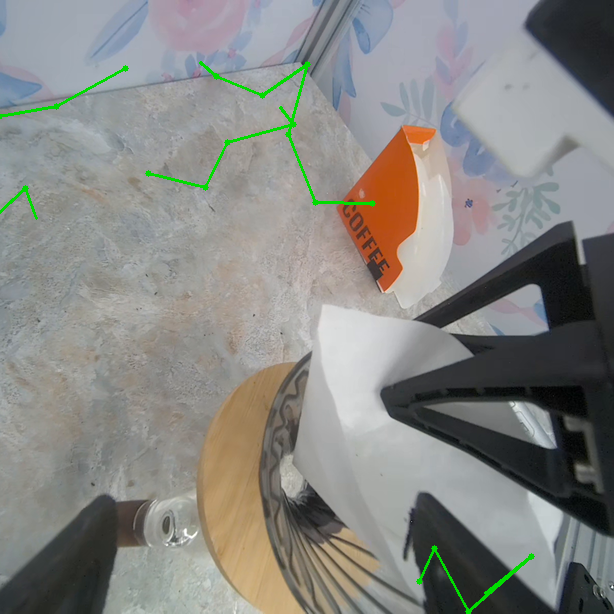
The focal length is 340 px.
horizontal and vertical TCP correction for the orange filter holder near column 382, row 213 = right by 14.3 cm, then up by 0.5 cm
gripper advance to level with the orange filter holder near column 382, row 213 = 35.0 cm
